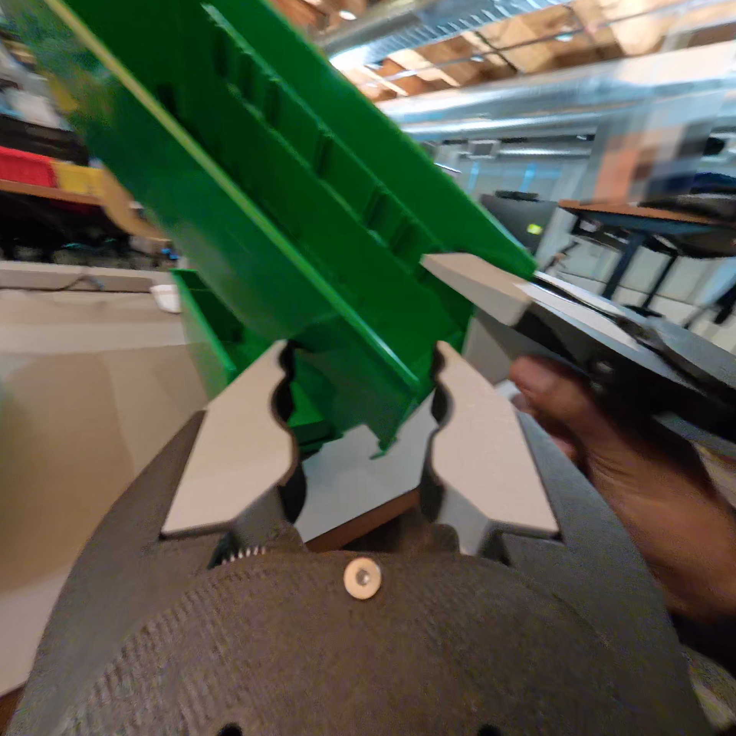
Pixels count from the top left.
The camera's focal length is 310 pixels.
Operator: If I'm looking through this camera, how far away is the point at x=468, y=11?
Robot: About 2513 millimeters.
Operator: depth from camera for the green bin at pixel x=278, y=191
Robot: It's 216 millimeters away.
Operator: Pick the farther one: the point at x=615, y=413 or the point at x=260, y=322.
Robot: That's the point at x=260, y=322.
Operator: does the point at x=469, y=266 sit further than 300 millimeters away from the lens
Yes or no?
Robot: no
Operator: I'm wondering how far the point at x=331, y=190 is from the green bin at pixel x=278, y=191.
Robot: Roughly 47 millimeters in a straight line.
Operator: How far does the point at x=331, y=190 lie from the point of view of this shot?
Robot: The depth is 194 millimeters.
